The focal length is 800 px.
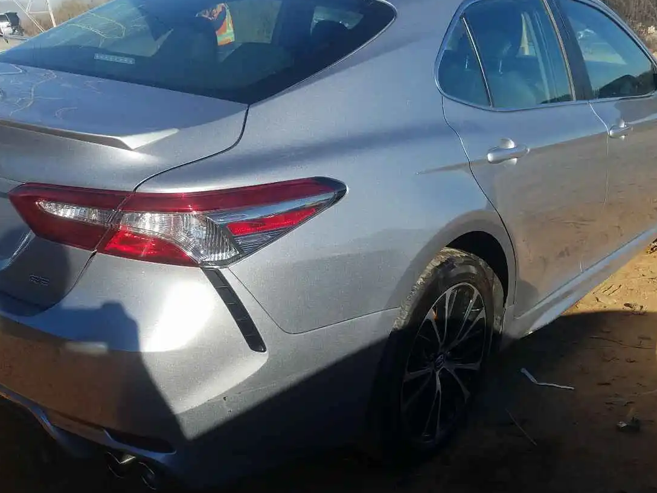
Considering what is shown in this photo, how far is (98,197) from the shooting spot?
1.89 m

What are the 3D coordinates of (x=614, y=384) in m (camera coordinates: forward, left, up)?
(3.42, -1.20, -0.58)

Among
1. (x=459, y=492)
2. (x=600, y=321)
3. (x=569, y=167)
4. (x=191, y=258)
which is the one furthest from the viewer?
(x=600, y=321)

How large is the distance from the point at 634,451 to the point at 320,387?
139 cm

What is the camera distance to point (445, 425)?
288 cm

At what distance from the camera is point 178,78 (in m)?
2.43

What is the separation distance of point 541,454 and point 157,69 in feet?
6.20

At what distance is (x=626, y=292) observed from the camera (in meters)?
4.48

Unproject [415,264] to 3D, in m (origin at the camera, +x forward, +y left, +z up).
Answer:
(2.39, -0.26, -0.05)

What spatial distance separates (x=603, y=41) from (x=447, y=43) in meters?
1.43

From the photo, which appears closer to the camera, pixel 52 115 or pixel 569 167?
pixel 52 115

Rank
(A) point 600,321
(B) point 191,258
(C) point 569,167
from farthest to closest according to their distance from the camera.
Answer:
(A) point 600,321, (C) point 569,167, (B) point 191,258

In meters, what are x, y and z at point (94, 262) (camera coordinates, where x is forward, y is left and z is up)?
(1.91, 0.57, -0.04)

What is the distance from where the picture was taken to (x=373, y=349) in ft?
7.62

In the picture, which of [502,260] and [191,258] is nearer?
[191,258]

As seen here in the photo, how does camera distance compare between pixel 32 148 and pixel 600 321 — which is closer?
pixel 32 148

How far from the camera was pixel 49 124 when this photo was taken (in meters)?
2.02

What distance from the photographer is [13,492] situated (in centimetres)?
259

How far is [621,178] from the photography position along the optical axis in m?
3.74

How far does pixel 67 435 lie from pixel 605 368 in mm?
2407

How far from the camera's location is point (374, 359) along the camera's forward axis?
92.3 inches

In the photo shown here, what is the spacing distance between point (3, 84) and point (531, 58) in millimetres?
2032

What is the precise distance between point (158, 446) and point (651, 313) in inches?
119
